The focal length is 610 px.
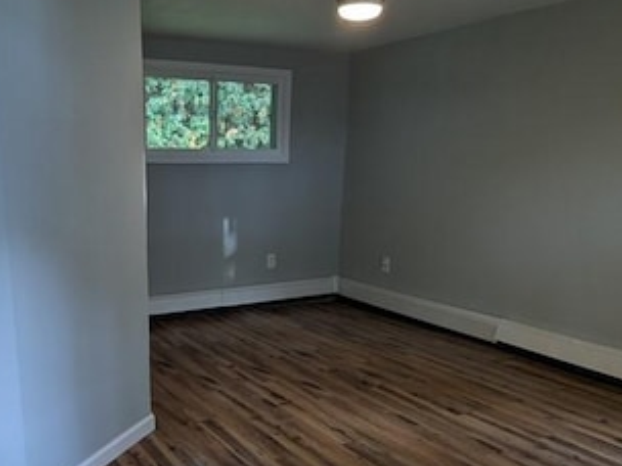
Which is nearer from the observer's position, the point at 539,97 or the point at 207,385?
the point at 207,385

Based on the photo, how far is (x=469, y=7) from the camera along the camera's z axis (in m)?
4.26

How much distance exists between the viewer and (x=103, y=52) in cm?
233

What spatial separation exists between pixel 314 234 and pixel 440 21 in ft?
6.75

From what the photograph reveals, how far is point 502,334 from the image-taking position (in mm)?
4513

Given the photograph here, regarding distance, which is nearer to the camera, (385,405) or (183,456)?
(183,456)

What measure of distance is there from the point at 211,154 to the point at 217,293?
3.89ft

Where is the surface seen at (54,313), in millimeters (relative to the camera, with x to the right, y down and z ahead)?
(-935, 289, 2064)

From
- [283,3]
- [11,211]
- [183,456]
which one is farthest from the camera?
[283,3]

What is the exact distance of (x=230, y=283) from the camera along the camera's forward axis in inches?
211

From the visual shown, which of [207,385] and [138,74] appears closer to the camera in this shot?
[138,74]

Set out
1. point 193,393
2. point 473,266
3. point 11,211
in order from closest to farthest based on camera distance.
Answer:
point 11,211 < point 193,393 < point 473,266

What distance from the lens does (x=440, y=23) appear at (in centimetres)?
472

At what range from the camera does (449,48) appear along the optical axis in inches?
195

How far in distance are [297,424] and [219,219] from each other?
2.61m

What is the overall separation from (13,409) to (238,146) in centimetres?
375

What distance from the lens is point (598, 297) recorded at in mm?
4007

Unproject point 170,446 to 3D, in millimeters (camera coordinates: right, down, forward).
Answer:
(-647, 987, 2625)

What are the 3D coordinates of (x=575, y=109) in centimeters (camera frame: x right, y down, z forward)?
(154, -70, 416)

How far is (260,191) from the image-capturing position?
5478 mm

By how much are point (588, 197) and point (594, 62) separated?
30.3 inches

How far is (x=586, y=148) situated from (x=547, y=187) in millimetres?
320

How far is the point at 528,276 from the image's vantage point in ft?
14.4
